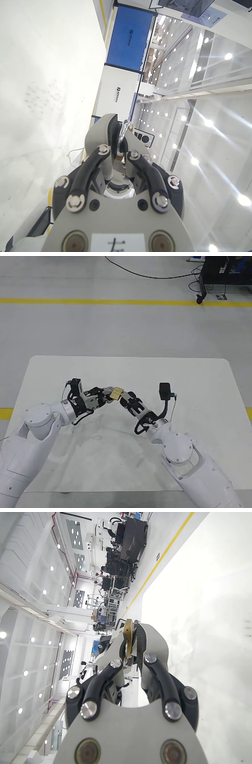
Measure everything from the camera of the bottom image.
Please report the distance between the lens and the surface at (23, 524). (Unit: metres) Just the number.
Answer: 2.598
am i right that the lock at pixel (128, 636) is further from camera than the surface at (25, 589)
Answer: no
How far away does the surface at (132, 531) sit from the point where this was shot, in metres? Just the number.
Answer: 2.874
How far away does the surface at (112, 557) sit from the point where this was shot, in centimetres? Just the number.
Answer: 359.6
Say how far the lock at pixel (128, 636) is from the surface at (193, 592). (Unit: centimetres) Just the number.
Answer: 23.6
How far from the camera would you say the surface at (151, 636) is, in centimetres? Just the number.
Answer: 10.4
